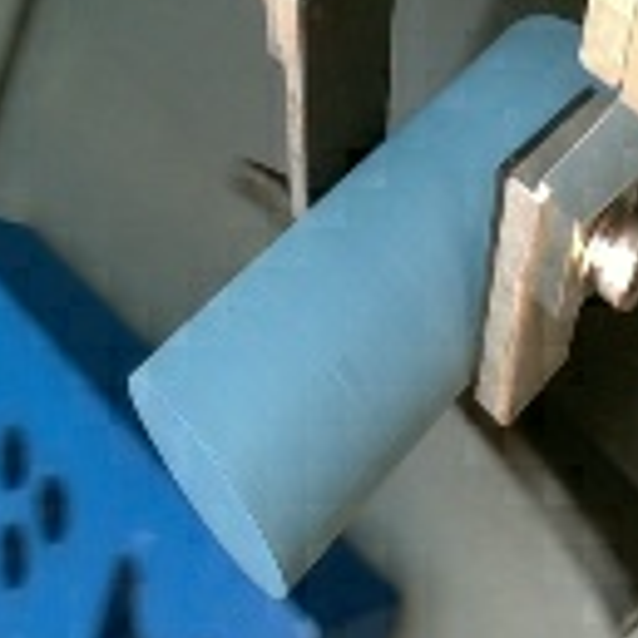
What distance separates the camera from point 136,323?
32.3 centimetres

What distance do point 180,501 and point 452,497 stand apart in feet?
0.27

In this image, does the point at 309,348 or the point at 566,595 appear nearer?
the point at 309,348

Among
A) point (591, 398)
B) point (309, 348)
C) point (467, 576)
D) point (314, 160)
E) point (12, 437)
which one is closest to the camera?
point (309, 348)

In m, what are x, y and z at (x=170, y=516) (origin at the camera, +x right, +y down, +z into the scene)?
(-0.045, 0.045, 0.236)

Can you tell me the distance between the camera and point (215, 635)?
0.731 ft

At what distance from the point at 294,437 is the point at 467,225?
1.78 inches

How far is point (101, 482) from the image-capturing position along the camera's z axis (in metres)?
0.26

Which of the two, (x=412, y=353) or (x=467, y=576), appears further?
(x=467, y=576)

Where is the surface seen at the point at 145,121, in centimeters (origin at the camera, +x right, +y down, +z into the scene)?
(-7.0, -5.9, 32.7)

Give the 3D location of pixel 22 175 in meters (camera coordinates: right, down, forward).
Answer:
(-0.137, -0.049, 0.374)

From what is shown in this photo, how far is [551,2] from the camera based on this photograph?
0.731 feet

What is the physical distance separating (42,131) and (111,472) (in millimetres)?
163

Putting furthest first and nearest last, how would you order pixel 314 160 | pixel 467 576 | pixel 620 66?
pixel 467 576, pixel 314 160, pixel 620 66

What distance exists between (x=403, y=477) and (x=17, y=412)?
14.1 cm

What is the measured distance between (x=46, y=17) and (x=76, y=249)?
0.276 ft

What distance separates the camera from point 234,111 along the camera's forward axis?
299 millimetres

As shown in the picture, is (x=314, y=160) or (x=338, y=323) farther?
(x=314, y=160)

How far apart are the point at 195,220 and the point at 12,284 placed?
71 mm

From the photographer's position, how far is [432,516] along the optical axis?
0.24 m

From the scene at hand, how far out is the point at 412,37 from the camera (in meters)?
0.26

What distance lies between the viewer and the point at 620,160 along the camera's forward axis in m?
0.11

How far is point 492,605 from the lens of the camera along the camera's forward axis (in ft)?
0.74
